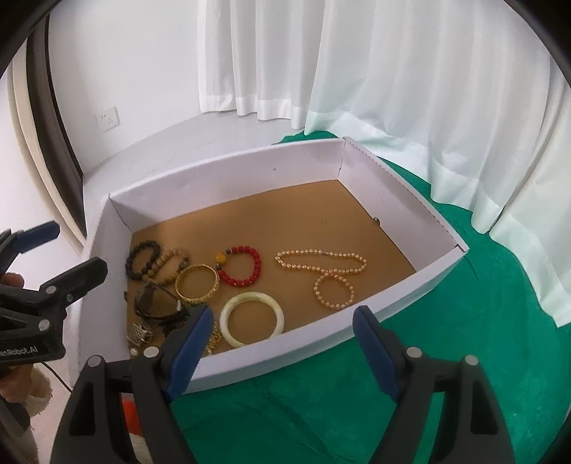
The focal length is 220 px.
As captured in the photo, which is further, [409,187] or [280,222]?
[280,222]

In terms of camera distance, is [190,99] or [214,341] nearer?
[214,341]

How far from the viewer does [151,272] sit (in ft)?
0.964

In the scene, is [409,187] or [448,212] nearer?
[409,187]

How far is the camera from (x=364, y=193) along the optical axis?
369 mm

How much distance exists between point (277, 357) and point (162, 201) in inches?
12.84

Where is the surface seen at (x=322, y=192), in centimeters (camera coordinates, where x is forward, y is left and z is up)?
(41.3, -7.8, 10.4)

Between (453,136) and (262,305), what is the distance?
1.702 feet

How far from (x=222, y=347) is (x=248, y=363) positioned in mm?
110

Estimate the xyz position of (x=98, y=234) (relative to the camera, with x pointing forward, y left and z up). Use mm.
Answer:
(234, 266, 17)

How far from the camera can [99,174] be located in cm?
56.1

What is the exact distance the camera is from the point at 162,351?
70mm

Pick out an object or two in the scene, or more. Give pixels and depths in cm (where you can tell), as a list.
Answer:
- green cloth (464, 339)
- jade bangle (252, 318)
- white box (250, 200): 39.9 cm
- pearl necklace (323, 268)

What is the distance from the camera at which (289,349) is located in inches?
5.78

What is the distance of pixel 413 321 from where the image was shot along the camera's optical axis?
0.253 metres

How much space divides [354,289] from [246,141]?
537mm

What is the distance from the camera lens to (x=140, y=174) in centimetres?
51.6

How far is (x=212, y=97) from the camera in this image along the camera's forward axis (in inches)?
31.19
